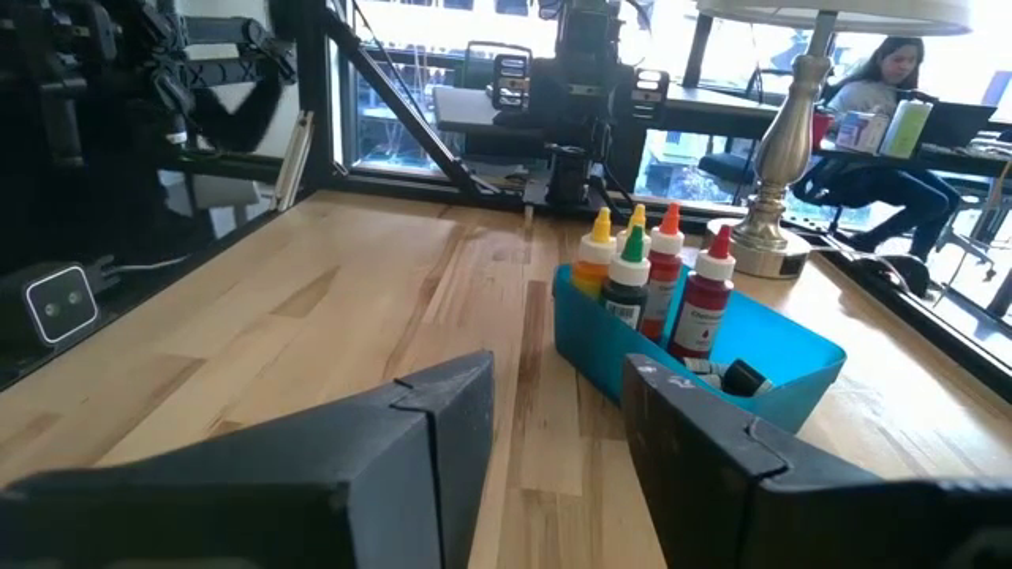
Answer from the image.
**Question:** How broad is the small dark food coloring bottle @ 623,291? Give it in m.
**Answer:** 0.028

**Question:** What is the real-world size of the small dark food coloring bottle @ 623,291 at its longest? Give it in m.
**Answer:** 0.056

**Question:** Distance of the white cap @ 666,244 from the lens? Give it in m.
**Answer:** 0.413

**Question:** depth of the small dark food coloring bottle @ 623,291
Give it in m.
**Answer:** 0.354

